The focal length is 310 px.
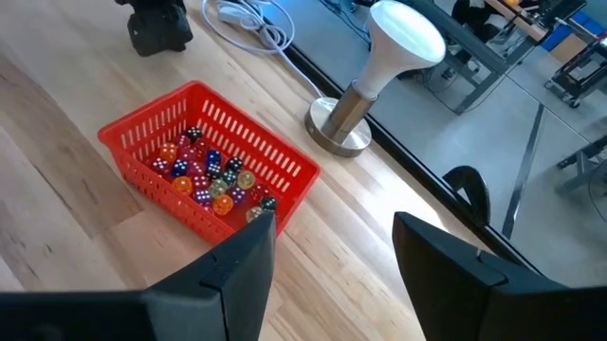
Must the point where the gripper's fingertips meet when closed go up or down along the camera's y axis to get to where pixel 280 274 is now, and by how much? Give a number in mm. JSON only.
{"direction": "down", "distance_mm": 76}

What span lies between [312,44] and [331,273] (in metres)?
2.46

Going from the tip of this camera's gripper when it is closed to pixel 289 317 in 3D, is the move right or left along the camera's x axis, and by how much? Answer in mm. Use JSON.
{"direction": "left", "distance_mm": 28}

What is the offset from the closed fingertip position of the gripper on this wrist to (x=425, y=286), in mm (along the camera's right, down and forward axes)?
(20, 13, -27)

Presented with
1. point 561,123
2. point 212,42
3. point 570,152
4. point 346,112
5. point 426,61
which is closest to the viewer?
point 426,61

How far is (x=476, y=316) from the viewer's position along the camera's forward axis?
0.06m

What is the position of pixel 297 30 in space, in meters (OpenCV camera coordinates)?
(-0.105, -1.150, 2.524)

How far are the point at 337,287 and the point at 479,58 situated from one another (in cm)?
308.6

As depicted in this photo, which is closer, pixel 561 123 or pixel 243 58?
pixel 243 58

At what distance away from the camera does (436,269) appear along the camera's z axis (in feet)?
0.25

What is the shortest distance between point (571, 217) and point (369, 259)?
3.00 m

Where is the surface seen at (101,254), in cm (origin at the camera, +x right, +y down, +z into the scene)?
(-15.6, 6.3, 22.6)

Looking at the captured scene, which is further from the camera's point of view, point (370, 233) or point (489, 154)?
point (489, 154)

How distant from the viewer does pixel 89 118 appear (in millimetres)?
287

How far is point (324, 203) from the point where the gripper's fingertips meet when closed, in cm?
24.5

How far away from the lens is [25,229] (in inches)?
8.44

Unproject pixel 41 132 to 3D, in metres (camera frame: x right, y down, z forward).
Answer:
(-0.231, -0.032, 0.260)

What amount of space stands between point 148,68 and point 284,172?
21.0 centimetres

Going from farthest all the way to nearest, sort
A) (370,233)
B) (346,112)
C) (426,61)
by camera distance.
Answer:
(346,112), (370,233), (426,61)

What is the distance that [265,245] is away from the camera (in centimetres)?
8.7

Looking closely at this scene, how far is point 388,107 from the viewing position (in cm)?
229.8

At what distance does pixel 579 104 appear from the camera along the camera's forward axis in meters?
4.39

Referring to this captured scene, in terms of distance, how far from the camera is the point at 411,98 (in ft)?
8.36

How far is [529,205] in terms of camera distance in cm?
231.3

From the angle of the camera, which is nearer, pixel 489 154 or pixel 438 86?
pixel 489 154

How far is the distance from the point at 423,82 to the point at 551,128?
2.04 metres

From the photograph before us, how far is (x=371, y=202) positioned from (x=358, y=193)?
20 millimetres
